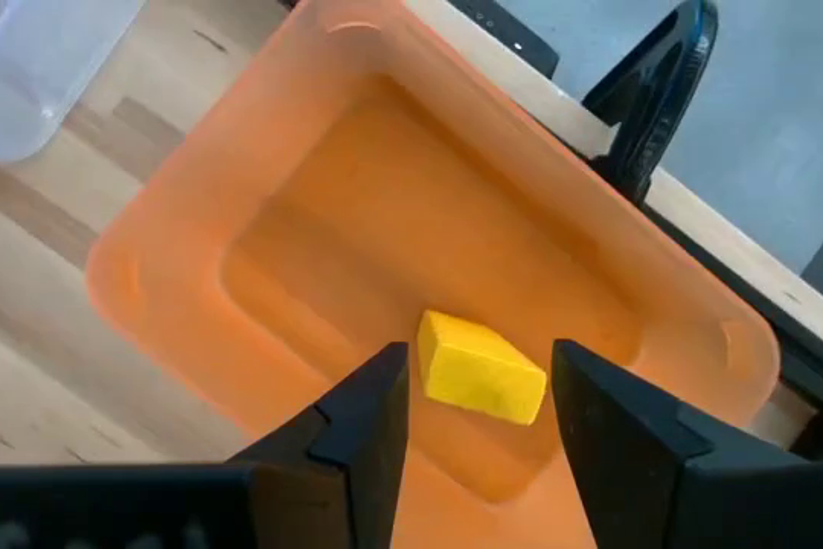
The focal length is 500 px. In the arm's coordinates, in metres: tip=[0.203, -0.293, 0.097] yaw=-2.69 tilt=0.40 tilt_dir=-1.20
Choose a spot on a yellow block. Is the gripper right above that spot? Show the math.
Yellow block: at (479, 366)
Where the gripper would land: (479, 352)
Offset right in the picture: about 0.000 m
Offset up in the picture: about -0.003 m
Picture right, in the arm's axes = (cos(yaw), sin(yaw)) = (cos(-2.69), sin(-2.69)) = (-0.900, -0.436)
Picture up, in the arm's axes = (-sin(yaw), cos(yaw)) = (0.436, -0.900)
Move = offset right * picture right + offset up * picture up = 0.000 * (-0.900, -0.436) + (-0.003) * (0.436, -0.900) = (-0.001, 0.003) m
Goal = tip + move = (0.203, -0.293) + (-0.001, 0.003) = (0.202, -0.290) m
Length of the move = sqrt((-0.001)^2 + 0.003^2) = 0.003 m
Lined up (within 0.02 m)? 0.003 < 0.02, so yes
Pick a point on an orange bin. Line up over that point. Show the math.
Orange bin: at (249, 229)
Where the gripper would land: (479, 352)
Offset right in the picture: about -0.090 m
Offset up in the picture: about 0.042 m
Picture right, in the arm's axes = (cos(yaw), sin(yaw)) = (cos(-2.69), sin(-2.69)) = (-0.900, -0.436)
Picture up, in the arm's axes = (-sin(yaw), cos(yaw)) = (0.436, -0.900)
Move = offset right * picture right + offset up * picture up = -0.090 * (-0.900, -0.436) + 0.042 * (0.436, -0.900) = (0.099, 0.001) m
Goal = tip + move = (0.203, -0.293) + (0.099, 0.001) = (0.302, -0.292) m
Length of the move = sqrt(0.099^2 + 0.001^2) = 0.099 m
Lined up before moving (within 0.02 m)? 0.099 >= 0.02, so no
